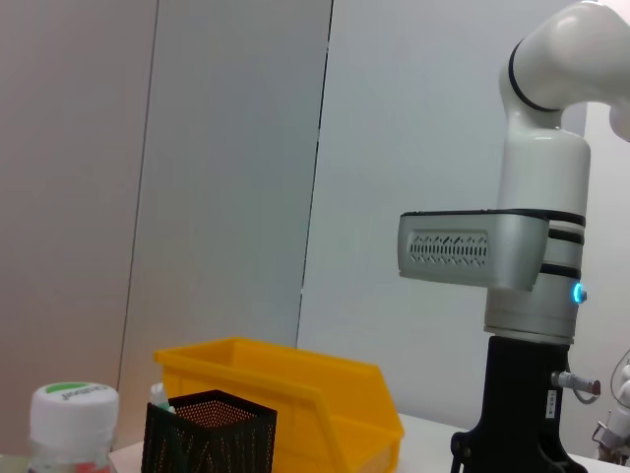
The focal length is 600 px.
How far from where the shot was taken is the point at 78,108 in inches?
21.95

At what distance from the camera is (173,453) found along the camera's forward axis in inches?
17.06

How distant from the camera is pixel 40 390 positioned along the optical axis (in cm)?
23.4

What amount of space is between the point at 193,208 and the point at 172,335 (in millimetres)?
151

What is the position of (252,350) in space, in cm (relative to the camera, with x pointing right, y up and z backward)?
(-6.3, -12.6, -68.1)

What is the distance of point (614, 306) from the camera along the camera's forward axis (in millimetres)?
2266

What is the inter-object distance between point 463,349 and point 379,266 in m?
0.176

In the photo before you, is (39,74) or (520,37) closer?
(39,74)

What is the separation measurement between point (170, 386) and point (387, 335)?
1.440 ft

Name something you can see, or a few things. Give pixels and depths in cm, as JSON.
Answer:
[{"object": "bin", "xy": [296, 395], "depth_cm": 51.2}, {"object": "pen holder", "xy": [209, 434], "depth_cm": 41.3}]

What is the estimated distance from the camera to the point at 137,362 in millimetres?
656

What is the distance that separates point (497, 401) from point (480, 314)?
0.454m

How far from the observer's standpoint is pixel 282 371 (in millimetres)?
660

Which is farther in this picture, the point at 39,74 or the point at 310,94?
the point at 310,94

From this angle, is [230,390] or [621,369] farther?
[621,369]

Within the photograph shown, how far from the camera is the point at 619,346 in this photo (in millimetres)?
2253

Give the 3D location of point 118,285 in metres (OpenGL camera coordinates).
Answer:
(-0.195, -0.048, -0.620)

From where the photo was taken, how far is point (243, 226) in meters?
0.815
